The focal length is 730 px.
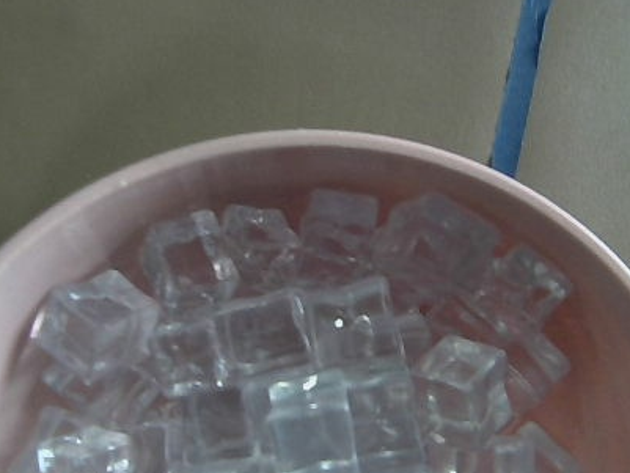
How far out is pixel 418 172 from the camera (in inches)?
6.82

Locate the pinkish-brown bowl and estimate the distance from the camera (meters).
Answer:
[289, 145], 0.158 meters

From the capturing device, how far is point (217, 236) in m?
0.212

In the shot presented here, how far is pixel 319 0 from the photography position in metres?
0.254

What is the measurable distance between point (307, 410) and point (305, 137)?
0.236 ft

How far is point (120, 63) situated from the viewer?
0.252 metres

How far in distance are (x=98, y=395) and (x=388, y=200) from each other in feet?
0.325

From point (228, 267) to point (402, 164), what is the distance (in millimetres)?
66

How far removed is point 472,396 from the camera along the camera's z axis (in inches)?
7.92

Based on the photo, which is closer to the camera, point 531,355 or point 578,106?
point 531,355

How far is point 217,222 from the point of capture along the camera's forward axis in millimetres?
212

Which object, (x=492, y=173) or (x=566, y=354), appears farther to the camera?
(x=566, y=354)

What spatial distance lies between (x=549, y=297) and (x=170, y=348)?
10.5 centimetres

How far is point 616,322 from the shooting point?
181 millimetres

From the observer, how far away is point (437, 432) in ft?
0.679

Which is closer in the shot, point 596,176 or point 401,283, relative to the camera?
point 401,283

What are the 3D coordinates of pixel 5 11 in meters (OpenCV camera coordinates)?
(-0.106, -0.077, 0.249)

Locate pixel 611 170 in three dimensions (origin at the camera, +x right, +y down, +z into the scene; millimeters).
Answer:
(109, -24, 266)
